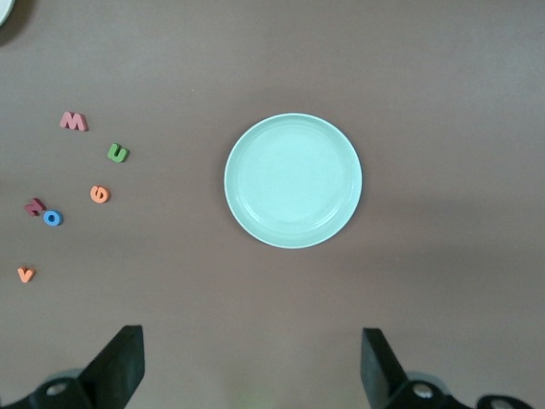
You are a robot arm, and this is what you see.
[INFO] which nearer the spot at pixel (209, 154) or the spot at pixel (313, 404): the spot at pixel (209, 154)
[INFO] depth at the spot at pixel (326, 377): 64.4 cm
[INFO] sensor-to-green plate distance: 55.6 cm
